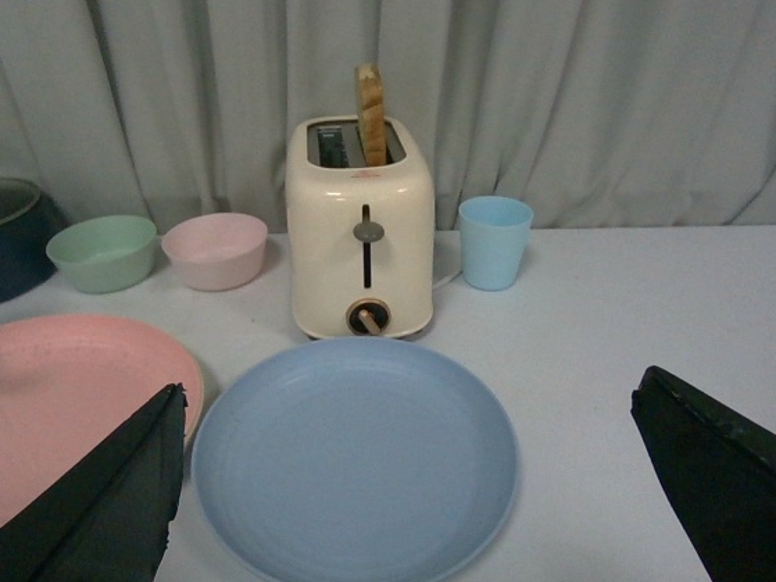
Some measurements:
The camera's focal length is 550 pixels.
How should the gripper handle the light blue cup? Grip it gently by its sides and keep it upright so it doesn't tip or get squashed.
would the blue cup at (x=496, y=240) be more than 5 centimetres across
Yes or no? yes
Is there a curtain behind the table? Yes, there is.
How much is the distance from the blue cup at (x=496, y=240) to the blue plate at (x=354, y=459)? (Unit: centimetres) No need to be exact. around 27 centimetres
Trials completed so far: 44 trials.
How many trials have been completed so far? So far, 44 trials have been completed.
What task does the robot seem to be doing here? It seems to be moving bread between the toaster and a plate.
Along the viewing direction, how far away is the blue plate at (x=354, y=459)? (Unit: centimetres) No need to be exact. around 41 centimetres
